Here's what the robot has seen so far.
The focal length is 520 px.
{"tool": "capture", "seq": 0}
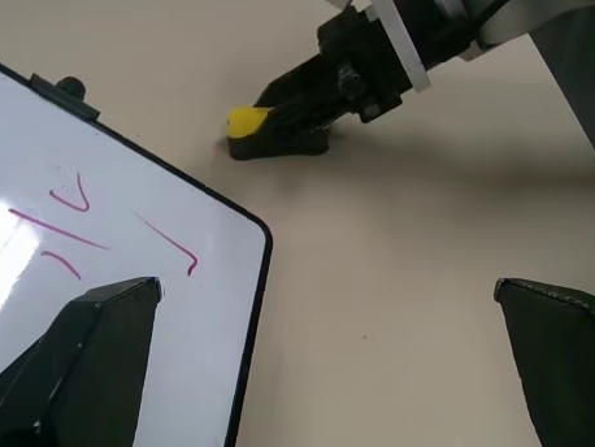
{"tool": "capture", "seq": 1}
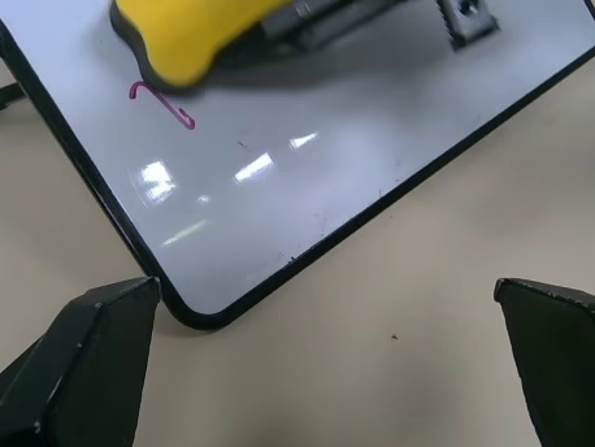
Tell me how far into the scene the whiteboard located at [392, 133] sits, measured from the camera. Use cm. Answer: 19.7 centimetres
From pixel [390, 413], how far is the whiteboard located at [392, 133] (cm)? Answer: 10.6 centimetres
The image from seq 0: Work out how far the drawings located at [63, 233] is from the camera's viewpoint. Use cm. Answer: 19.4 centimetres
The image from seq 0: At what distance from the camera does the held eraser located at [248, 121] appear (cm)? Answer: 32.7 centimetres
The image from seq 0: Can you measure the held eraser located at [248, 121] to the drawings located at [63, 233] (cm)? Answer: 16.1 centimetres
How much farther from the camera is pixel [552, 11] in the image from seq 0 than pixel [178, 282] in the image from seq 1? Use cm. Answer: 13.0 centimetres
